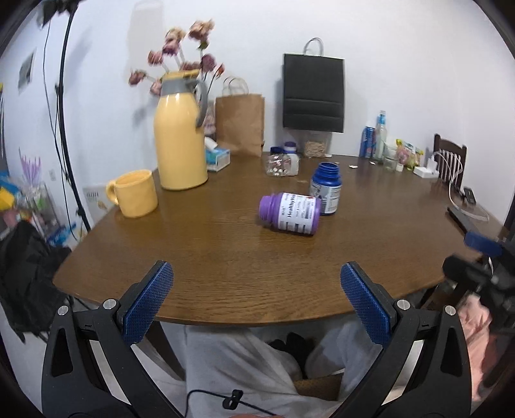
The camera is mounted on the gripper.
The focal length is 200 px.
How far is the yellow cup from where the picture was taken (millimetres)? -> 347mm
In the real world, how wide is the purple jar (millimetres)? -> 60mm
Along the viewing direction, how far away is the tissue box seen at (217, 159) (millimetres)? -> 601mm
